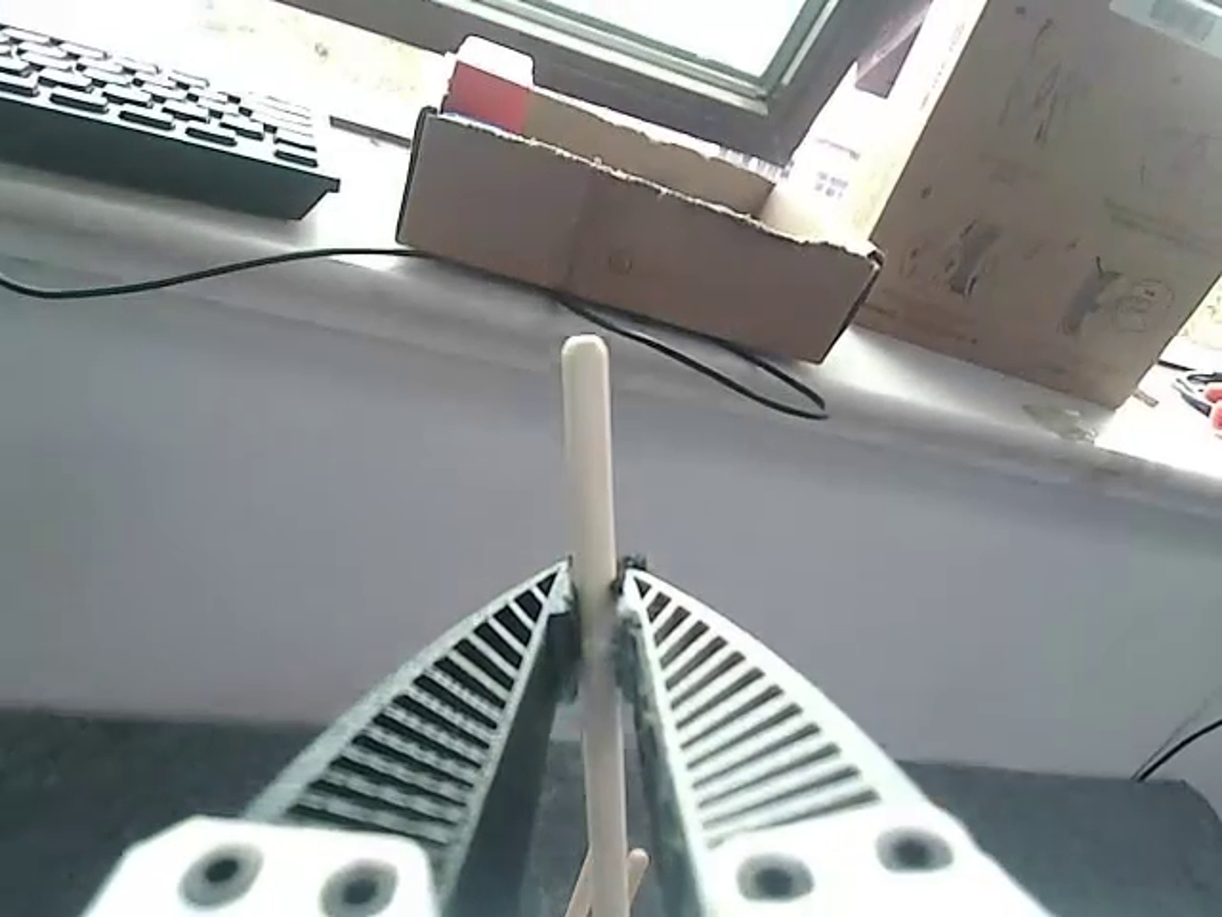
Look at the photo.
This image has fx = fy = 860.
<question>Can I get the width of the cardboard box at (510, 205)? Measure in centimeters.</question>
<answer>~5.0 cm.</answer>
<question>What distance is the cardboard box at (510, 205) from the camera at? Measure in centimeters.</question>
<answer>~32.0 cm.</answer>
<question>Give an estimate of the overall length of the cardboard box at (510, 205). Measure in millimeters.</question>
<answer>~181 mm.</answer>
